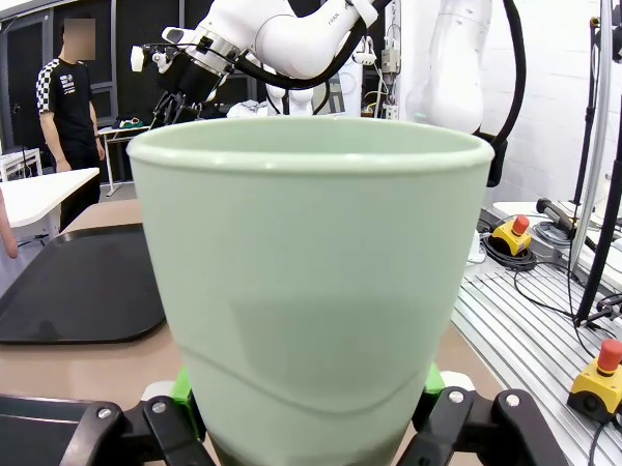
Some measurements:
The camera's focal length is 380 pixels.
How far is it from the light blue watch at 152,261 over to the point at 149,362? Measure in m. Not in frame
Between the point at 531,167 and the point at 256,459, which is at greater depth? The point at 531,167
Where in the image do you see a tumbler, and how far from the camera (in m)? 313,287, 0.06 m
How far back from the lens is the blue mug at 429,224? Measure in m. No blue mug visible
